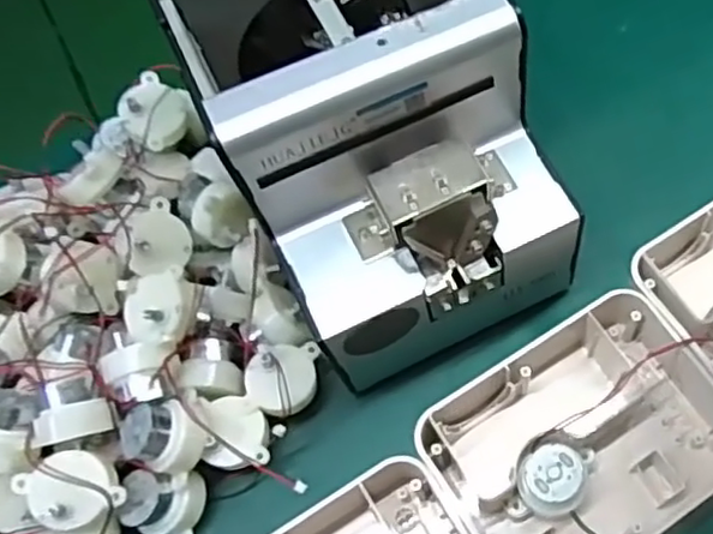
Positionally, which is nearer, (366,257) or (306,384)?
(366,257)

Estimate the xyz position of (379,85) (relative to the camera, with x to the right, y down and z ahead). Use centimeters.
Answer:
(1.0, -6.8, 29.0)

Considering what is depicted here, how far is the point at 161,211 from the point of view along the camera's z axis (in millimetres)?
386

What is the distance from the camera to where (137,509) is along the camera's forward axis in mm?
354

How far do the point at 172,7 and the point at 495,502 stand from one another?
249 mm

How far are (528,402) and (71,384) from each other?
20.3cm

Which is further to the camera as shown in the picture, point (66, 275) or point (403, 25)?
point (66, 275)

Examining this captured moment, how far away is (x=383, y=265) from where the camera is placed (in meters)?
0.323

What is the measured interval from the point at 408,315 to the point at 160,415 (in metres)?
0.118

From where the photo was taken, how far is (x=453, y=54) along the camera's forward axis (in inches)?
11.43

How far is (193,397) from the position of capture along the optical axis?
37.0 centimetres

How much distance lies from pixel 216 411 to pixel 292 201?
0.107 metres

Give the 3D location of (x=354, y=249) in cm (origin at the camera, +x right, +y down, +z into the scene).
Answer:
(0.1, -0.8, 33.0)

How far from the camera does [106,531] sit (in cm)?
35.3

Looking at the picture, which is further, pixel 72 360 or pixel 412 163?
pixel 72 360

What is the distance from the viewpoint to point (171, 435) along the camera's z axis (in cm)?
34.9

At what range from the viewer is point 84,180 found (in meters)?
0.400

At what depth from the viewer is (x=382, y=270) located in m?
0.323

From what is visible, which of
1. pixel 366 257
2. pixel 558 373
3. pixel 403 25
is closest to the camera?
pixel 403 25

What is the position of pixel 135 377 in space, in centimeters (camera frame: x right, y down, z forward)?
(-9.4, 4.9, 35.7)

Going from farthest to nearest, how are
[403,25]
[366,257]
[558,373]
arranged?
[558,373]
[366,257]
[403,25]

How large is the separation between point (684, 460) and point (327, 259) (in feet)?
0.627

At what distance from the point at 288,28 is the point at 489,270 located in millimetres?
152
